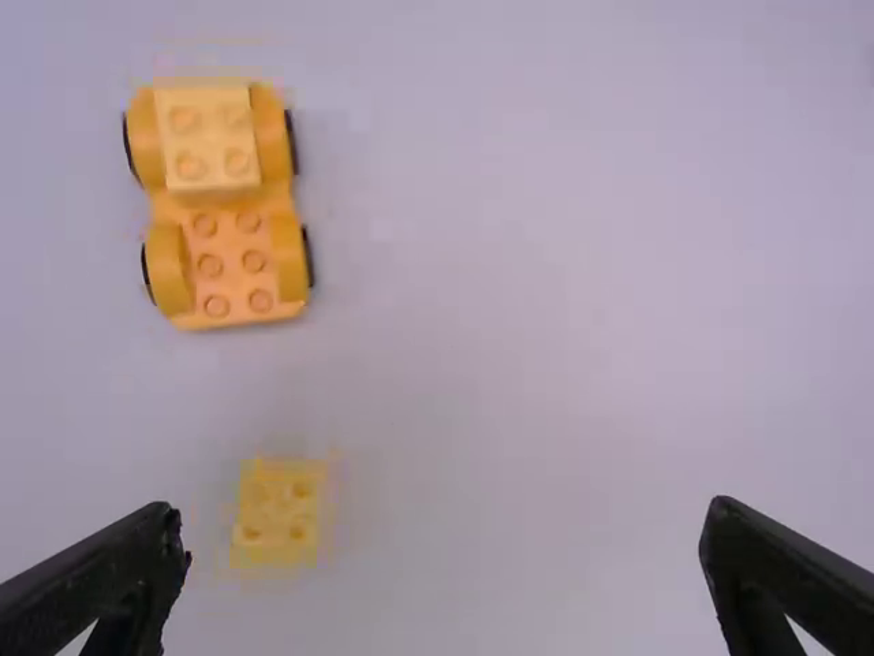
How much is the width of the small yellow block at column 280, row 518? Tell me briefly.
Just about 3.3 centimeters.
narrower than 2.2 centimeters, the paler yellow block at column 210, row 144?
Nope.
how far is the paler yellow block at column 210, row 144 from the small yellow block at column 280, row 518 in real life
Tell me briefly.
Best guess: 14.2 centimeters.
How far is the paler yellow block at column 210, row 144 from where the picture was taken? Tell me briefly.
Around 18.8 centimeters.
